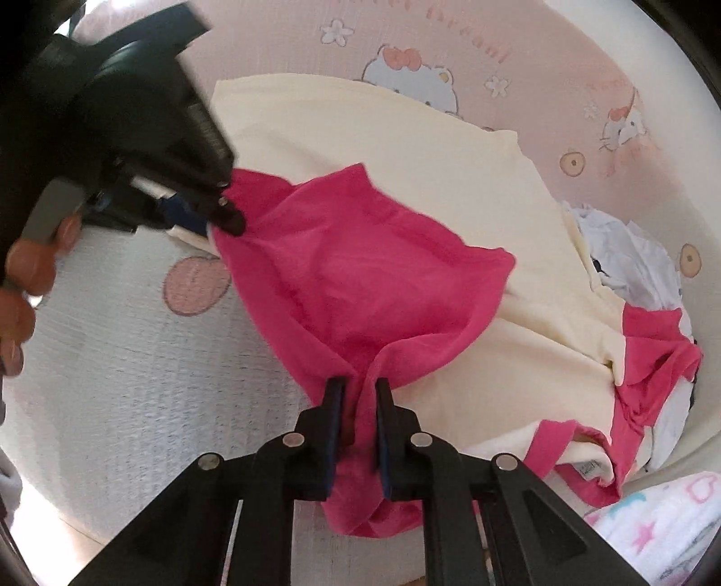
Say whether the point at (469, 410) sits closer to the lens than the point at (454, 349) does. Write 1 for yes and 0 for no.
0
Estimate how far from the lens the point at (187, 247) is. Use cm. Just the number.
19.3
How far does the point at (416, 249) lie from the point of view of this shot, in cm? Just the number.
17.5
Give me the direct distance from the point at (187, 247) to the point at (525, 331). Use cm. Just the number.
29.2
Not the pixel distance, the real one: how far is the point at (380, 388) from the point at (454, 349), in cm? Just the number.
5.0
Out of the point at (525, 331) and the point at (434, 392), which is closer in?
point at (434, 392)
